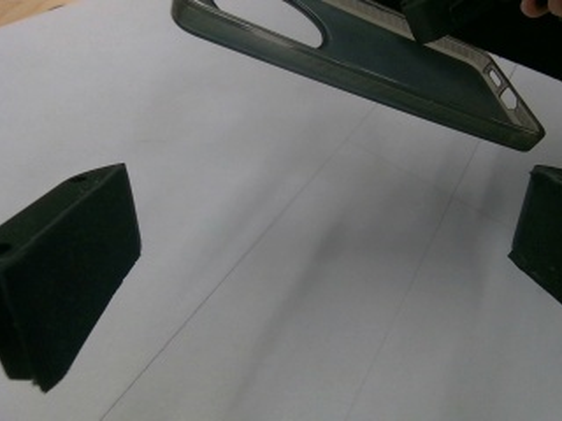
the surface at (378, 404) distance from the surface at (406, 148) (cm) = 19.7
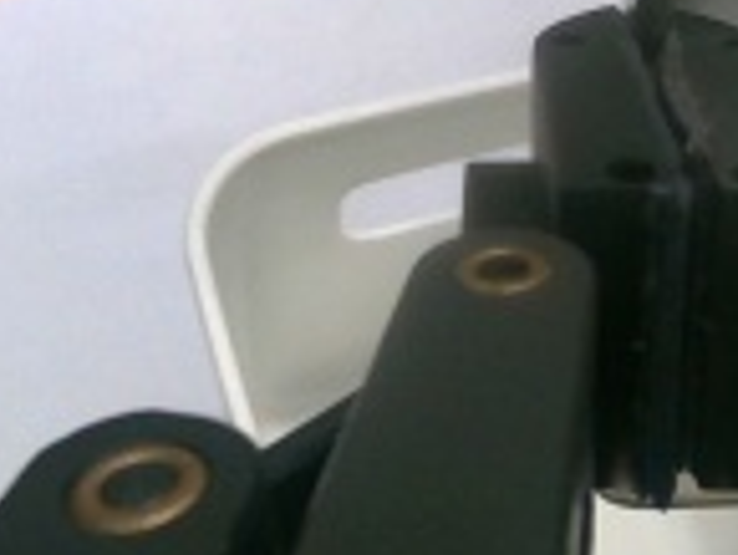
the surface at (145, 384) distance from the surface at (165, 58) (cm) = 9.3
